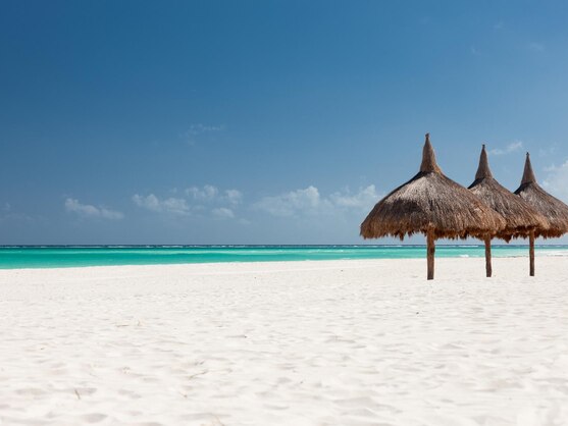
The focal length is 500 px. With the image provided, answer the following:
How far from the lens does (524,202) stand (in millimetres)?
14919

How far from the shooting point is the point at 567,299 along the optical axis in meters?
7.91

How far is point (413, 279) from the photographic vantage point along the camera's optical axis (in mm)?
13957

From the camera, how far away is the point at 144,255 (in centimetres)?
5371

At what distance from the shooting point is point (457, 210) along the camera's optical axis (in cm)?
1295

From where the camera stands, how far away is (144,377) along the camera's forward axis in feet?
12.5

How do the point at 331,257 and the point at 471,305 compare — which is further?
the point at 331,257

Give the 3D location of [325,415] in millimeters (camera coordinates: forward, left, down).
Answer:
(2943, -246, 1186)

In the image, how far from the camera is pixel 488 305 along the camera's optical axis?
24.3 feet

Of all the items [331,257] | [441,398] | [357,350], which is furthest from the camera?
[331,257]

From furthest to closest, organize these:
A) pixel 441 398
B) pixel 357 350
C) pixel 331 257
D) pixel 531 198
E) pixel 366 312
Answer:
pixel 331 257, pixel 531 198, pixel 366 312, pixel 357 350, pixel 441 398

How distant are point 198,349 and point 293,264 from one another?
23.7m

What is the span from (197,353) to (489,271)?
12065 millimetres

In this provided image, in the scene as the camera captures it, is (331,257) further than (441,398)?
Yes

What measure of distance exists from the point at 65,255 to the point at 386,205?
48.1 meters

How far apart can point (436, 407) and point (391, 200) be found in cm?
1082

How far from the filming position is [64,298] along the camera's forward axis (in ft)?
32.6

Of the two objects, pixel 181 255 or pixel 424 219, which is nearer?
pixel 424 219

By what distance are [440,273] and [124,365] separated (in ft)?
49.7

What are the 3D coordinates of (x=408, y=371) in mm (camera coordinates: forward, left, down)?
(3828, -952, 1213)

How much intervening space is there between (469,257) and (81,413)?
41168 millimetres

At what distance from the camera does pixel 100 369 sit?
405 cm

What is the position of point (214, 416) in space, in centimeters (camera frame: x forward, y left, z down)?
(294, 40, 119)
